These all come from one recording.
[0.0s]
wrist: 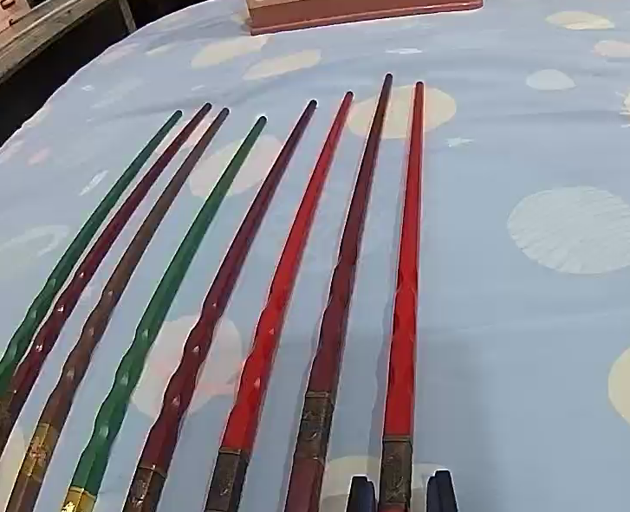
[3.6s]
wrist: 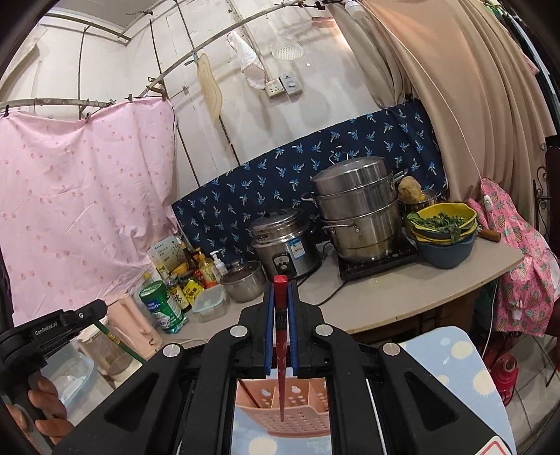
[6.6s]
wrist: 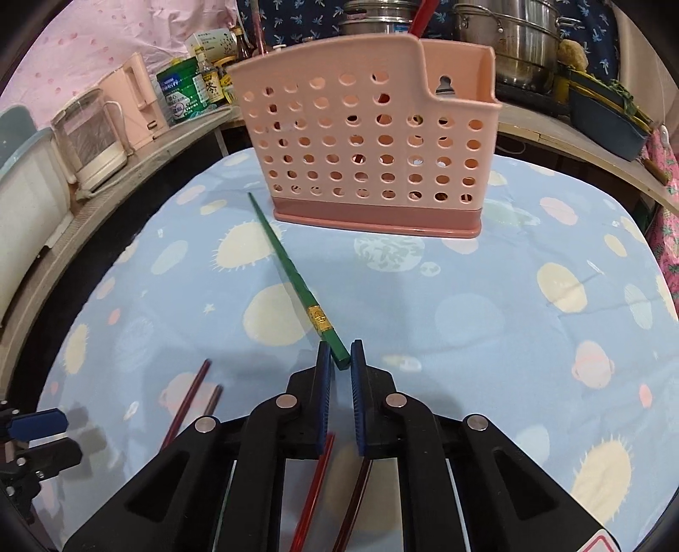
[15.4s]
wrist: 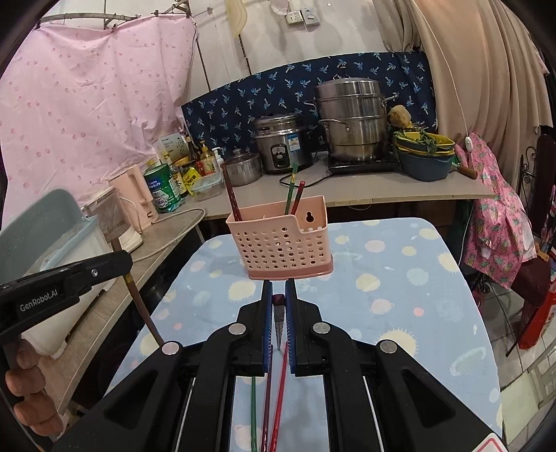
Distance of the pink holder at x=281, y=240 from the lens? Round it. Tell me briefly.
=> Depth: 40 cm.
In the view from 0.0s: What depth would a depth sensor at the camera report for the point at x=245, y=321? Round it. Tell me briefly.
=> It's 18 cm away.
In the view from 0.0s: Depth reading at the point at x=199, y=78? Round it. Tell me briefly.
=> Roughly 37 cm from the viewpoint.
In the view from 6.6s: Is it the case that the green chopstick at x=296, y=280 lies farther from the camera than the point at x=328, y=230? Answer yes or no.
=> no
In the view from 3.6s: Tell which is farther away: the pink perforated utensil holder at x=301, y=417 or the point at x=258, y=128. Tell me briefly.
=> The point at x=258, y=128, I'd say.
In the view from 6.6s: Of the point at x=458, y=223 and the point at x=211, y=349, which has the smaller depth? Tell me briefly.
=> the point at x=211, y=349
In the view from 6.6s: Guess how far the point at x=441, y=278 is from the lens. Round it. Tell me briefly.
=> Close to 17 cm.
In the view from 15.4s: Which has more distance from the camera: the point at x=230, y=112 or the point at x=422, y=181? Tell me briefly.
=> It's the point at x=230, y=112.
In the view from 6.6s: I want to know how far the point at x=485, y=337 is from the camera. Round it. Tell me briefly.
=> The depth is 13 cm.
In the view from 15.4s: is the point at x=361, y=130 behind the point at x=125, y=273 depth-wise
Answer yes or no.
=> yes
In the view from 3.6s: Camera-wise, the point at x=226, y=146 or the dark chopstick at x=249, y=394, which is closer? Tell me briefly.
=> Pretty sure it's the dark chopstick at x=249, y=394.
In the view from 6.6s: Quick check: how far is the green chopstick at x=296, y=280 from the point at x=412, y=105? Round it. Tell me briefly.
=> I'd say 14 cm.
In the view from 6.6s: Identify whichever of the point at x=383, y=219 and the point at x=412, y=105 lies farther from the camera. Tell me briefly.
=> It would be the point at x=383, y=219.
